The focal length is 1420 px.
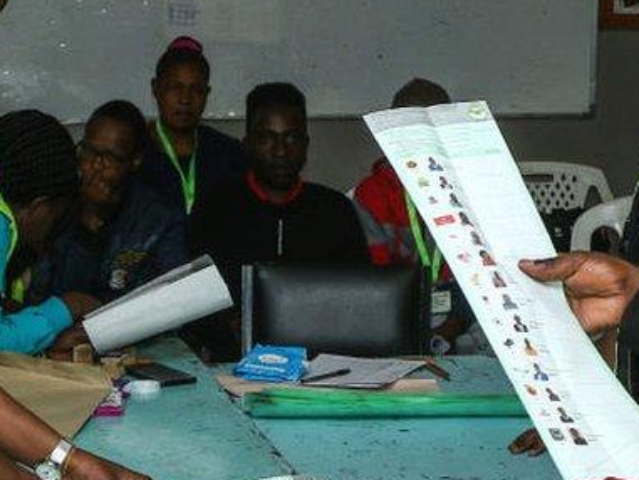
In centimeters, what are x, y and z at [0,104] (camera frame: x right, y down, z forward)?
(-111, -47, 487)

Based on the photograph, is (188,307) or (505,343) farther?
(188,307)

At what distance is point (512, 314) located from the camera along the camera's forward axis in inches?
54.5

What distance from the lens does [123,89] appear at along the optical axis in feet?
16.3

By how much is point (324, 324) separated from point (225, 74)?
1.88 meters

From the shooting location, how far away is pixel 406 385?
2710 millimetres

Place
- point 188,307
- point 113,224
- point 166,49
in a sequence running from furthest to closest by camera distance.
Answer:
1. point 166,49
2. point 113,224
3. point 188,307

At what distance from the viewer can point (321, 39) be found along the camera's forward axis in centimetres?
511

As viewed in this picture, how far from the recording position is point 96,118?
12.9ft

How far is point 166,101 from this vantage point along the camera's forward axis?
4613mm

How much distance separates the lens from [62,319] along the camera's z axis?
2.86m

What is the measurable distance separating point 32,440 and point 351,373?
3.37ft

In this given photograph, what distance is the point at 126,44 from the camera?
494 centimetres

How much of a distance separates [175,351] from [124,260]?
90 cm

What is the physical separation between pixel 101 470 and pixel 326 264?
1.65 meters

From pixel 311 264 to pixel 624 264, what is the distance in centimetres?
191

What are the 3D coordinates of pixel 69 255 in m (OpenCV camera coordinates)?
(-0.69, 0.04, 3.88)

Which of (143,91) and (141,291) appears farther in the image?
(143,91)

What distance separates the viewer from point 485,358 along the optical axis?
3073 mm

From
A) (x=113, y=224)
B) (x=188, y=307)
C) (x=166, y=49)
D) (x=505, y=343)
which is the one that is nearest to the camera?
(x=505, y=343)

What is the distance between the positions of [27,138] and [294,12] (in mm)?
2303

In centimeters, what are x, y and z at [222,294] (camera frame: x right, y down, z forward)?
(-19, 10, 272)
